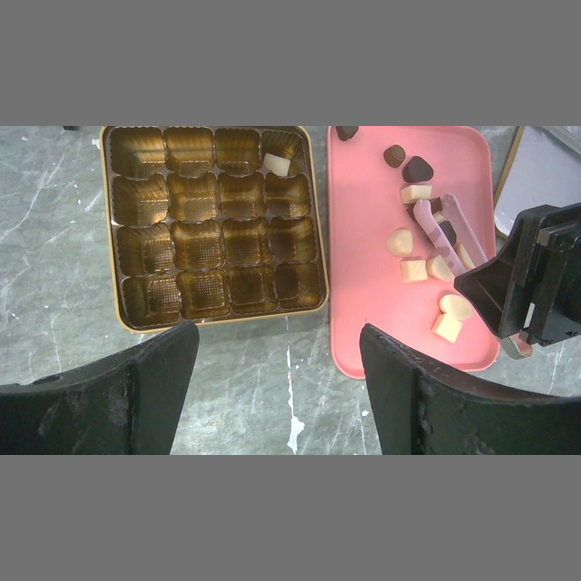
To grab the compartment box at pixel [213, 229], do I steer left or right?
Left

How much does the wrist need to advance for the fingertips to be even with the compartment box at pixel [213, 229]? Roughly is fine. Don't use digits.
One hundred forty-nine millimetres

